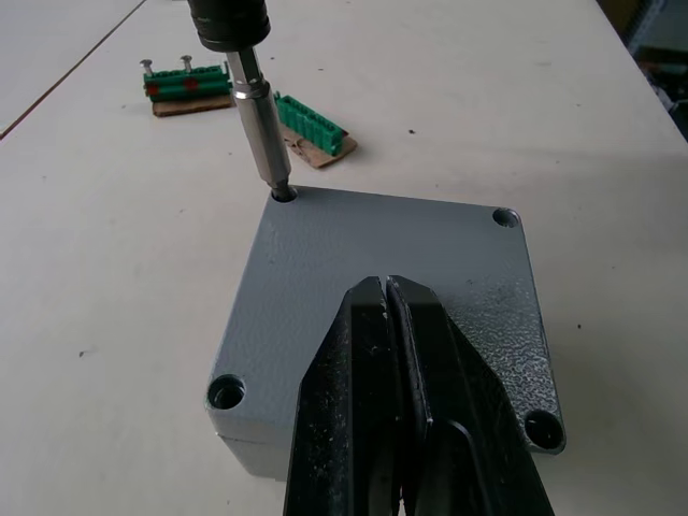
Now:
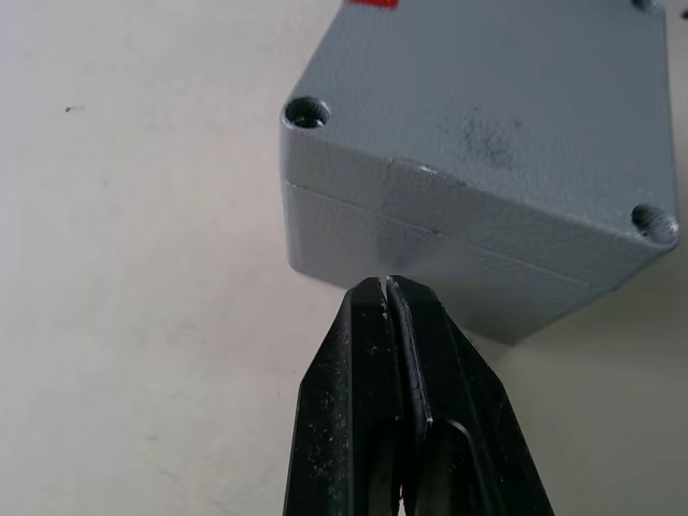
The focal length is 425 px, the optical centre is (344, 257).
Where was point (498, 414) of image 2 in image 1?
on the gripper
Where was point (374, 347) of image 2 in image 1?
on the gripper
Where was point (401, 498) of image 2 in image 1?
on the gripper
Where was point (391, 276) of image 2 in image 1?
on the gripper
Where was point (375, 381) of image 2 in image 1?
on the gripper
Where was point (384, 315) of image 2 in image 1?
on the gripper
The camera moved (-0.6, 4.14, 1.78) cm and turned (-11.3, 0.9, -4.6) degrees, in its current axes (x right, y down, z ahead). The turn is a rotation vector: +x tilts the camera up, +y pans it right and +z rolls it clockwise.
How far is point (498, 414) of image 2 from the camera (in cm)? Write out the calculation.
Same point in image 1: it moves with the camera, so can't triangulate
Estimated depth ≈ 6.0 cm
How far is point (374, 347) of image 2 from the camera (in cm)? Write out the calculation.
Same point in image 1: it moves with the camera, so can't triangulate
Estimated depth ≈ 7.0 cm
